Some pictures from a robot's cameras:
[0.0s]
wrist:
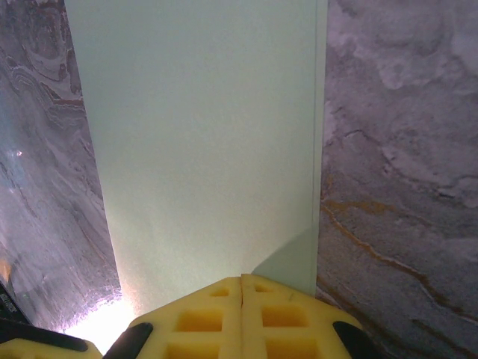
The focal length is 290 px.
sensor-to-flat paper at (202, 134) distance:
0.089 m.
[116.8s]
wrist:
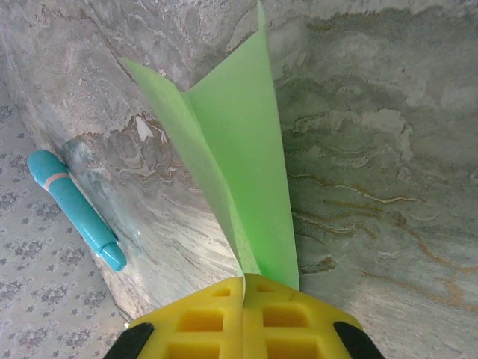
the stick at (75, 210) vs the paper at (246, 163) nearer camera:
The paper.
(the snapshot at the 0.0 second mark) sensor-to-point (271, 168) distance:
0.077 m.
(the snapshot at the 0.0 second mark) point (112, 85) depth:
0.111 m.
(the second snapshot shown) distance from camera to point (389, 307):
0.114 m.
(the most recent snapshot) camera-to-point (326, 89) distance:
0.097 m.
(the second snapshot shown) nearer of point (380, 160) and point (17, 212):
Point (380, 160).
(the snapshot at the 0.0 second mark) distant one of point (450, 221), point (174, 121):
Point (174, 121).
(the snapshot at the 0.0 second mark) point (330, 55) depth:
0.061 m.
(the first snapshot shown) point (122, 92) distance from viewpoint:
0.109 m.
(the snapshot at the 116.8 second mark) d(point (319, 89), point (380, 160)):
0.031 m.
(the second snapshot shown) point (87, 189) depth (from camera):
0.414 m.
